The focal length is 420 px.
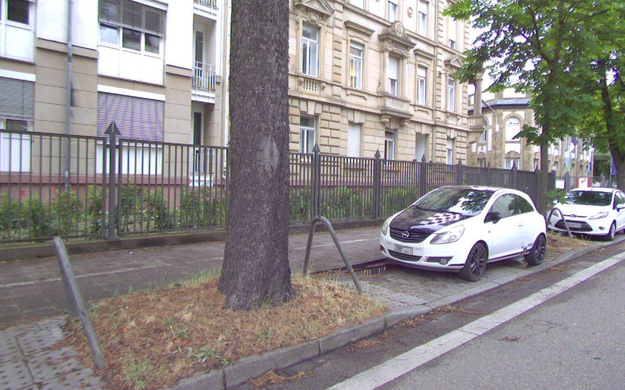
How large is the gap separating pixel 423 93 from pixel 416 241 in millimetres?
20633

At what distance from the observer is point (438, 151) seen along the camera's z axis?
25923 millimetres

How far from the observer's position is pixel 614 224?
40.2 feet

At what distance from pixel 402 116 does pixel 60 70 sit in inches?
656

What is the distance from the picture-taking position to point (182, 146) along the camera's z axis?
8.39 meters

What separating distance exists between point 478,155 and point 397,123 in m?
20.1

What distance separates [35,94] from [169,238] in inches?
273

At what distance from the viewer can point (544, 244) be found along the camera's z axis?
9959mm

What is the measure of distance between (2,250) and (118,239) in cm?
169

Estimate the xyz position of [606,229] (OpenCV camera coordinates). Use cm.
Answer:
(827, 94, 1220)

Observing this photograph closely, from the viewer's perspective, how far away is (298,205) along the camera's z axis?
36.3 ft

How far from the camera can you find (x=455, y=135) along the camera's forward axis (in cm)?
2730

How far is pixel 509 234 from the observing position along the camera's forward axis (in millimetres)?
7397

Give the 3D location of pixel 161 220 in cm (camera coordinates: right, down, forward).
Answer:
(-306, 50, 852)

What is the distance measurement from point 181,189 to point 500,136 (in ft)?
113

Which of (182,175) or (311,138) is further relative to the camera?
(311,138)

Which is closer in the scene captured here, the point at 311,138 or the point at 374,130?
the point at 311,138

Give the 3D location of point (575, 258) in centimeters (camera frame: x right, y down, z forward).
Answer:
(556, 130, 917)

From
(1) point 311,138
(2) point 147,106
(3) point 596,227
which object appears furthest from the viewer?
(1) point 311,138

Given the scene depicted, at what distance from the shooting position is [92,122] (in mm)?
12527

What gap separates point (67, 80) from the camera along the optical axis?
1183 cm

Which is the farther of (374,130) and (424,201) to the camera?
(374,130)

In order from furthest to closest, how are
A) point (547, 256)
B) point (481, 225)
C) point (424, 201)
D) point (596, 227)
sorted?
1. point (596, 227)
2. point (547, 256)
3. point (424, 201)
4. point (481, 225)
